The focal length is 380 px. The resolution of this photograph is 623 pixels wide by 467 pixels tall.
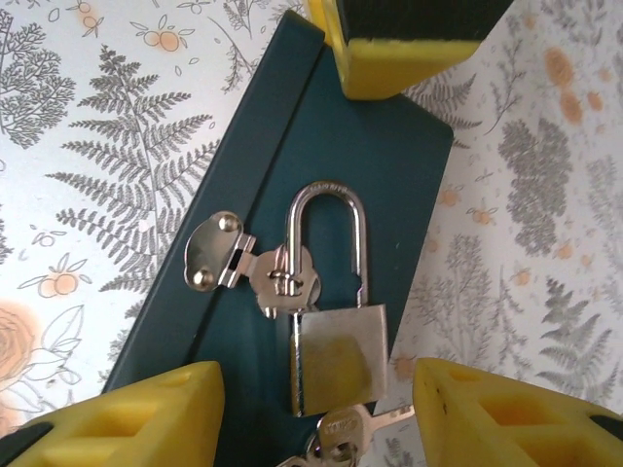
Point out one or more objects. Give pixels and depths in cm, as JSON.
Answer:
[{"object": "key", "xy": [341, 437], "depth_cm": 11.2}, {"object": "small grey metal padlock", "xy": [337, 354], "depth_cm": 10.7}, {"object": "dark blue box", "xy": [389, 194], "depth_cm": 13.1}]

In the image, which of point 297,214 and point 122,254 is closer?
point 297,214

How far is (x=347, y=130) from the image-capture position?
12.5 centimetres

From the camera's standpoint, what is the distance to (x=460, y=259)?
11.52 inches

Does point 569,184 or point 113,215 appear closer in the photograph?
point 113,215

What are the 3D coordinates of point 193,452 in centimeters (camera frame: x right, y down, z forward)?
(-2.3, 4.3, 7.3)

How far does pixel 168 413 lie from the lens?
0.220ft

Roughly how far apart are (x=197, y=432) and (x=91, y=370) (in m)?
0.158

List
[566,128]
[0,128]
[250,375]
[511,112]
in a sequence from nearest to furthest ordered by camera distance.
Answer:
[250,375], [0,128], [511,112], [566,128]

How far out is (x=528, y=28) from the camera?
14.05 inches

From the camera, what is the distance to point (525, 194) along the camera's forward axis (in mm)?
327

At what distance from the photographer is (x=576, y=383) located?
31.9 cm

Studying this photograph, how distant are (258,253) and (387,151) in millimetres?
58

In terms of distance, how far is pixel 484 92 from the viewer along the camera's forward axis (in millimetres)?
325

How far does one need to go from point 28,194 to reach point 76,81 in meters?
0.069

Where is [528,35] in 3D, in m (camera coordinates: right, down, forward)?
(0.202, -0.187, 0.356)

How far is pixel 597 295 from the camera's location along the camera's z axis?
0.343 m

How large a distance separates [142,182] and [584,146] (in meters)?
0.393
